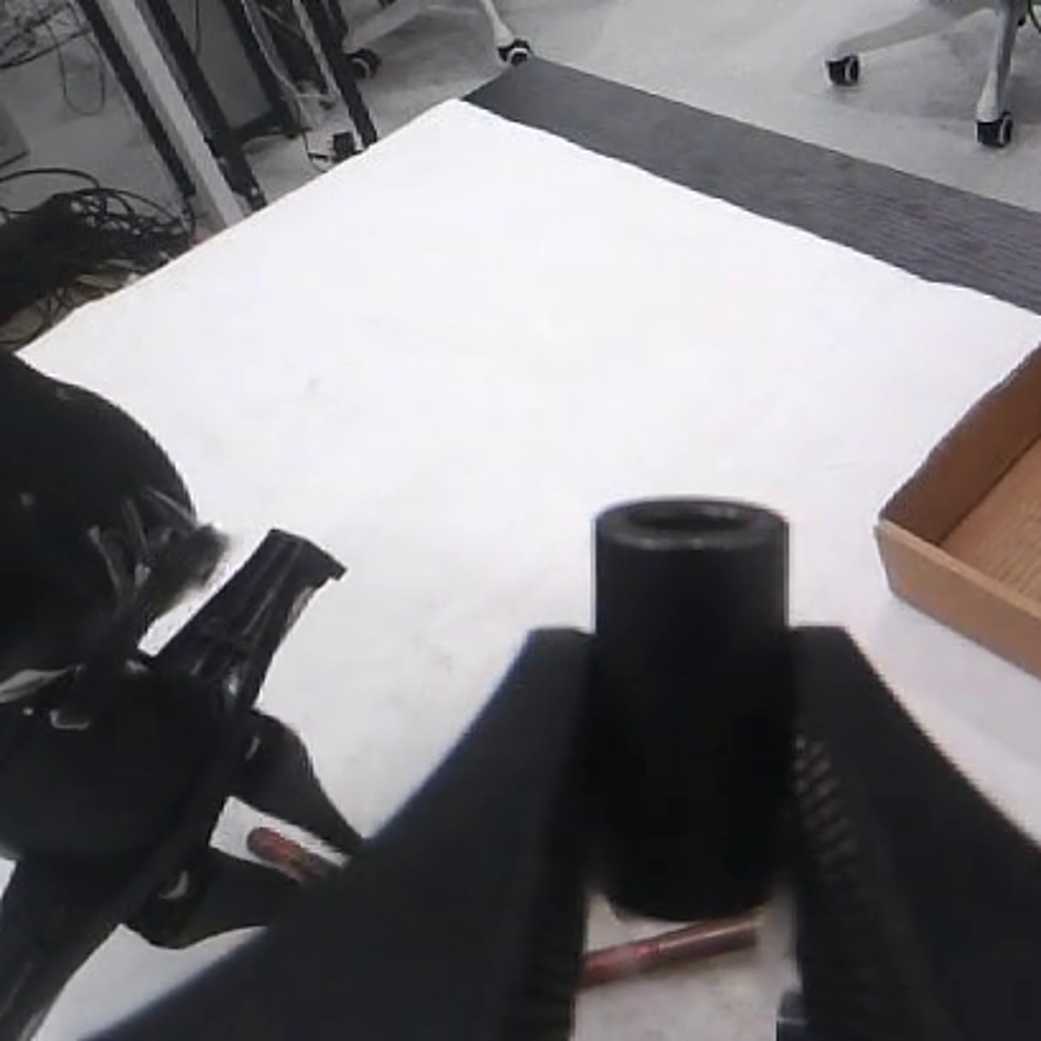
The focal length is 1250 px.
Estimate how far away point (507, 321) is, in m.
0.665
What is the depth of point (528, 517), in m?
0.550
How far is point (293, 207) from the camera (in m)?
0.810
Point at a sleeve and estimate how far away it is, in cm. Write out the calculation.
Pixel: (688, 663)
Edges: (688, 497), (688, 922)
Size in pixels = 922 - 497 = 425 px
Actual size: about 3.6 cm
Distance = focal length * actual size / size in pixels = 1250 * 3.6 / 425 = 10.6 cm
